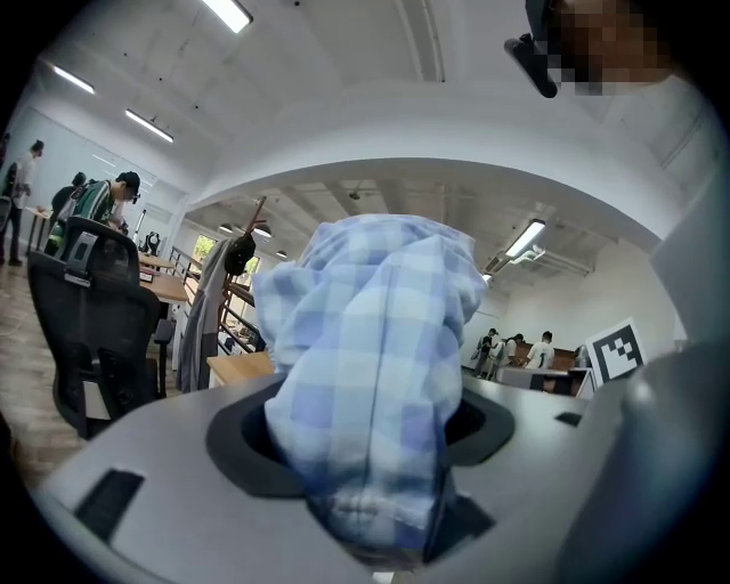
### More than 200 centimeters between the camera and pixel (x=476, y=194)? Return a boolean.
true

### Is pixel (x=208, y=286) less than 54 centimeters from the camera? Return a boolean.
false

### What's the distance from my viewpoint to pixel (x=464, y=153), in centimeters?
75.3 centimeters

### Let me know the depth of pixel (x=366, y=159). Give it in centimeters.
98.3 centimeters

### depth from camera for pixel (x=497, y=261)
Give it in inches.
118.9 inches

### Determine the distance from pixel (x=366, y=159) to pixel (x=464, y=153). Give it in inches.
24.1 inches

